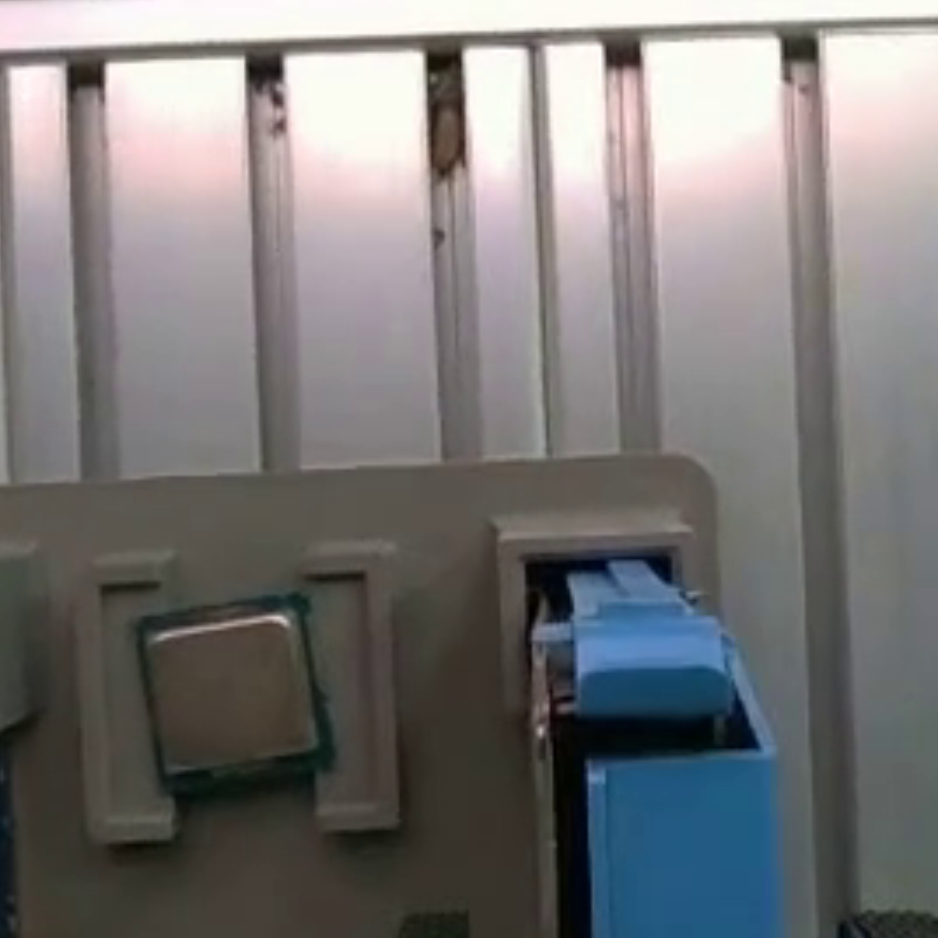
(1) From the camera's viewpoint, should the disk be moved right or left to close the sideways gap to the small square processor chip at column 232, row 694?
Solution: left
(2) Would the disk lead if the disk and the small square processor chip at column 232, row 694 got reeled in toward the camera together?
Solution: yes
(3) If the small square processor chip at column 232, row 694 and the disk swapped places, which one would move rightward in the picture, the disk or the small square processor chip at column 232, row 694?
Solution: the small square processor chip
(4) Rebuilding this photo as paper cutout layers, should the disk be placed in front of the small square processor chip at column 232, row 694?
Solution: yes
